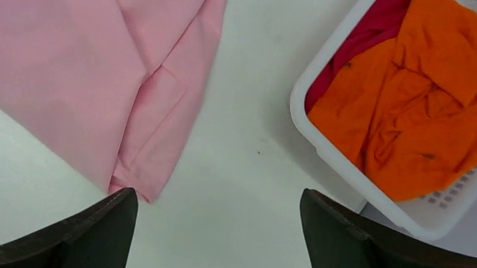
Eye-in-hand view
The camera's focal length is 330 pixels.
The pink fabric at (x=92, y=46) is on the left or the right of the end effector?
Left.
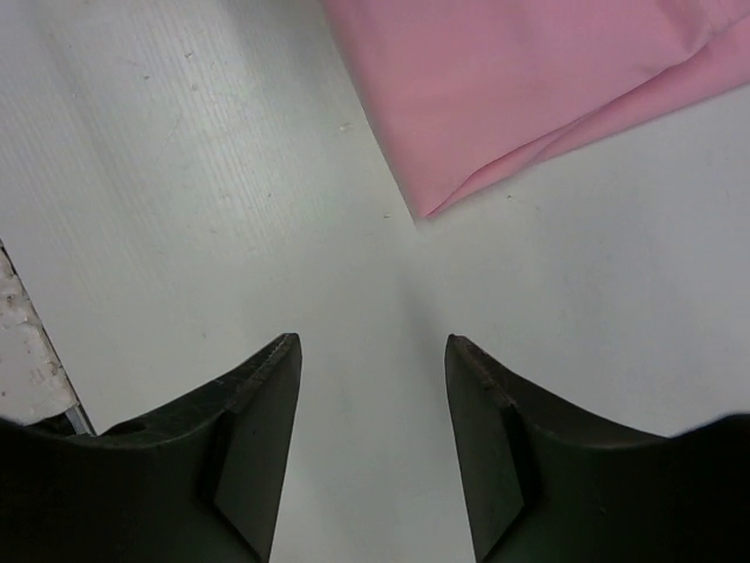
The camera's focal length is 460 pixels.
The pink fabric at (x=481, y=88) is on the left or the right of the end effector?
Right.
